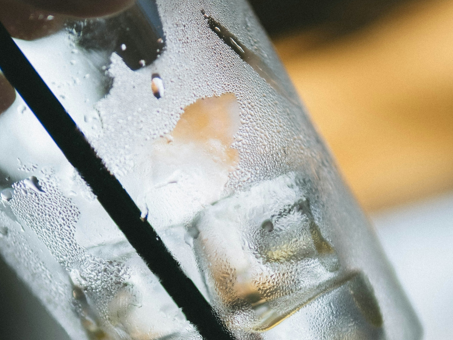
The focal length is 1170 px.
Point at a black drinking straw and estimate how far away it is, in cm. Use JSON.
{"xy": [118, 200], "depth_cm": 22.9}
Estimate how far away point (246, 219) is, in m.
0.243
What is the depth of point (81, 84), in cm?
22.6
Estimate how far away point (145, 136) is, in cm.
23.2
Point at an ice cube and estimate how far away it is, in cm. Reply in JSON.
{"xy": [264, 252], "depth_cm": 24.7}
